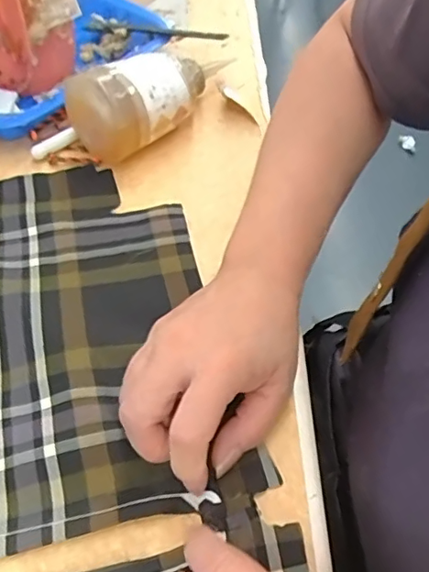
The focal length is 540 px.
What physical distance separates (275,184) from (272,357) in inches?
4.38

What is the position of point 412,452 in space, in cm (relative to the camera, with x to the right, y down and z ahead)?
(8.7, 7.2, 22.7)

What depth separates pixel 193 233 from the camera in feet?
1.29

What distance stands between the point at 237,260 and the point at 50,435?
14.1cm

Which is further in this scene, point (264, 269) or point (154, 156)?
point (154, 156)

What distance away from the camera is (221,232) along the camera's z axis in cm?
39.2

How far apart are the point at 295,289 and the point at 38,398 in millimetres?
158

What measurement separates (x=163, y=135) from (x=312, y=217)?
0.17m

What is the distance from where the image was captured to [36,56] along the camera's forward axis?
17.65 inches

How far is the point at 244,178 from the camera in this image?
1.404 ft

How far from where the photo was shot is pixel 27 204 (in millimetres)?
395

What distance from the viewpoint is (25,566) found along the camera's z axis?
0.25m

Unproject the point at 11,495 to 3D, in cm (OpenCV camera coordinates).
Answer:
(-10.3, 10.7, 27.4)

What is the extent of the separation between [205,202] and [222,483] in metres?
0.22

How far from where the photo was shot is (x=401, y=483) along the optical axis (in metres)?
0.23

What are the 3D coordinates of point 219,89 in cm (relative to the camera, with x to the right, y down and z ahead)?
(0.5, -17.9, 50.0)

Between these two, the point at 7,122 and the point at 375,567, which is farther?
the point at 7,122

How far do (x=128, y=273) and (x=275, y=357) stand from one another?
0.13m

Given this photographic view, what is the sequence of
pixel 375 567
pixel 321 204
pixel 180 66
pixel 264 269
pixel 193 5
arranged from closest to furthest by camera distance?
pixel 375 567, pixel 264 269, pixel 321 204, pixel 180 66, pixel 193 5

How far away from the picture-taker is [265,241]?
0.31 metres

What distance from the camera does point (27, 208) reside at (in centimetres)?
39.4

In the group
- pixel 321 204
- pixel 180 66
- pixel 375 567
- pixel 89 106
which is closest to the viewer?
pixel 375 567

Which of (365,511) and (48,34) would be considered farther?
(48,34)
